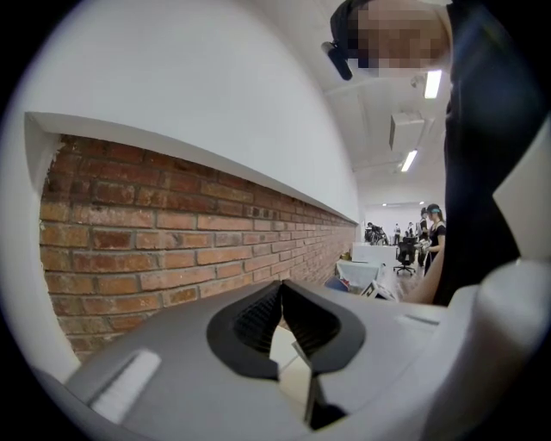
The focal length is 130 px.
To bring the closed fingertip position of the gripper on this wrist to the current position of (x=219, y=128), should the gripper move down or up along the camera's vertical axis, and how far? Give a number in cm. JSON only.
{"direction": "up", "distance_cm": 28.9}

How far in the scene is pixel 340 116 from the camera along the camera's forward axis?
166.6 cm

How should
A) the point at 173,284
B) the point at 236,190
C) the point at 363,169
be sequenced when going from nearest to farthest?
the point at 173,284 → the point at 236,190 → the point at 363,169

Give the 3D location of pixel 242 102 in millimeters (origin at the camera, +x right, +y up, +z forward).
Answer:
(-111, 381, 330)

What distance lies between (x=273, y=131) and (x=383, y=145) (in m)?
3.305

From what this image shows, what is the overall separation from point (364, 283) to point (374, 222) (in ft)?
11.587

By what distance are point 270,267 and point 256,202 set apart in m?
0.335

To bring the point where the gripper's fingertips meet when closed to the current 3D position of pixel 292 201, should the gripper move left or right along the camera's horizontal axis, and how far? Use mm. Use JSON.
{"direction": "right", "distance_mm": 94}

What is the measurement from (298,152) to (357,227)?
4.360 meters

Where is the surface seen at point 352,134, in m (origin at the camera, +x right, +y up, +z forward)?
(1.470, 1.631, 2.039)

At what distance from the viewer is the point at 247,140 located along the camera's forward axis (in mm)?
357

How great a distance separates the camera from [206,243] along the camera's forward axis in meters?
0.401

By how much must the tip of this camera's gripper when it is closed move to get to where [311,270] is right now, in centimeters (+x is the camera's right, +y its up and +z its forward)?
(28.7, -38.6, 92.7)

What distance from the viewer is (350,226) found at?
9.966ft

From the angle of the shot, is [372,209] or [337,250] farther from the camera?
[372,209]

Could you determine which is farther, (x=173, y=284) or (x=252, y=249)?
(x=252, y=249)

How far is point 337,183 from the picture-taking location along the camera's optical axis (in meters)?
1.258

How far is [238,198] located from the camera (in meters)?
0.510

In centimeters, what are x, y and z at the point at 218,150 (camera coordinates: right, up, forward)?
(-14.4, 17.1, 28.5)

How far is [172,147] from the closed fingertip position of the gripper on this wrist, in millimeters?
356

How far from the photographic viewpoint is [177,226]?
0.331 meters

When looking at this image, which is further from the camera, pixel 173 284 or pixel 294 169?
pixel 294 169

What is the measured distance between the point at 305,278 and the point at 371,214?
4524mm

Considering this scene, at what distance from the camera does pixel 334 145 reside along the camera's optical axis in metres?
1.348

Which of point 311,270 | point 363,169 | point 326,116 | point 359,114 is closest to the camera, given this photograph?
point 311,270

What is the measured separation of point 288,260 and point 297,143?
0.667 m

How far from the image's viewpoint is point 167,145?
0.728 ft
